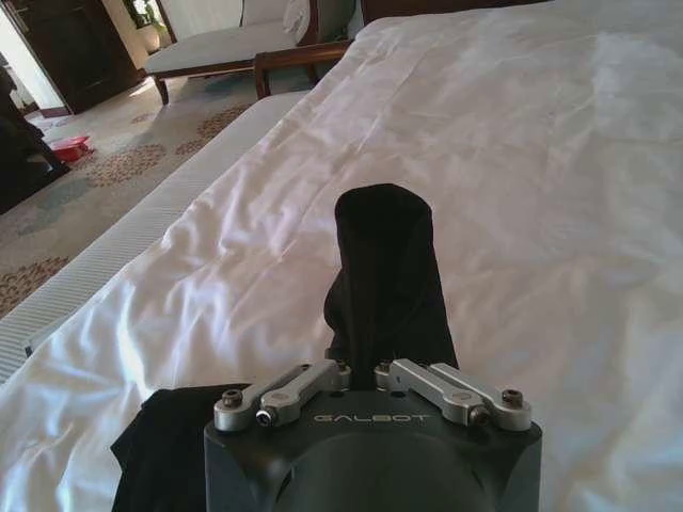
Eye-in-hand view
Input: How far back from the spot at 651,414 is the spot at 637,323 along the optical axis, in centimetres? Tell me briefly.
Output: I'd say 6.6 centimetres.
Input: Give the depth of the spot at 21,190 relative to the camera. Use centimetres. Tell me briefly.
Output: I'd estimate 275.0 centimetres.
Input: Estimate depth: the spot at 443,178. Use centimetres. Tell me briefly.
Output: 63.1 centimetres or so.
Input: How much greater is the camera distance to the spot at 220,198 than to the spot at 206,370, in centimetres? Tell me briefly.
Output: Depth difference is 30.5 centimetres.
